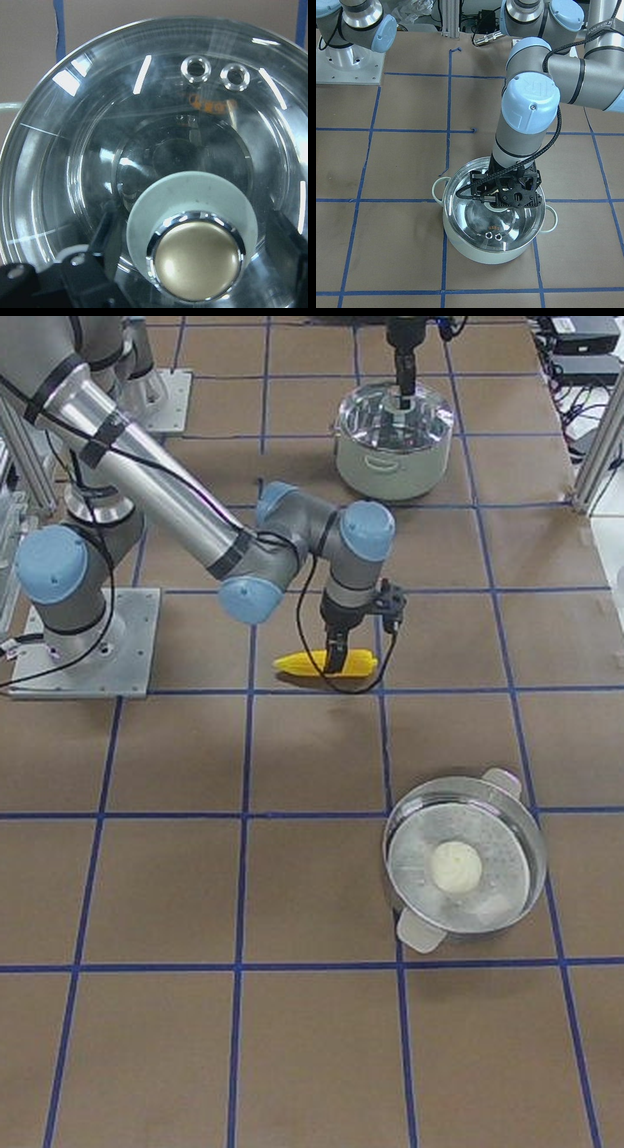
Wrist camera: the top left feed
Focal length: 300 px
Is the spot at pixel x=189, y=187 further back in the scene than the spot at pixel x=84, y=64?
No.

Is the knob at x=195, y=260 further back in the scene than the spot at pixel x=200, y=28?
No.

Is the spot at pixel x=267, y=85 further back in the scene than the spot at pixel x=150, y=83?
Yes.

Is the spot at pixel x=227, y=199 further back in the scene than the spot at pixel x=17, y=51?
No.

